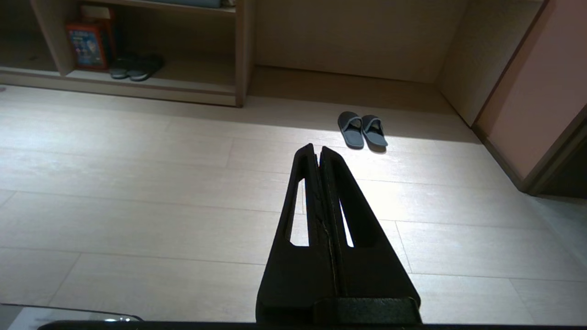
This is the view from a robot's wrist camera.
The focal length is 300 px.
The surface at (278, 19) and the surface at (359, 147) differ in depth, and the closer of them is the surface at (359, 147).
The distance of the surface at (226, 155) from the slippers at (366, 129) is about 0.6 m.
The slippers at (366, 129) is at a depth of 1.4 m.
In this image, the depth of the surface at (105, 59) is roughly 1.4 m.
The surface at (86, 22) appears at a camera distance of 1.4 m.
The surface at (205, 76) sits 1.5 m from the camera.
The z-distance from the camera to the surface at (513, 102) is 1.3 m.
Measured in 3D, the distance from the surface at (513, 102) to the surface at (278, 19) is 1.2 m.
